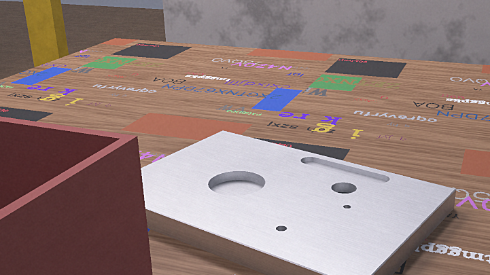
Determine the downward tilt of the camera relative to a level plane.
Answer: About 21 degrees.
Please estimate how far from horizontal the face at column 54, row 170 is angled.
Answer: About 90 degrees.
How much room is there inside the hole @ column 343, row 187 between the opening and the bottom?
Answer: About 0.6 centimeters.
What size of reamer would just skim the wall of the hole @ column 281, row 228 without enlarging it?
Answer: About 0.6 centimeters.
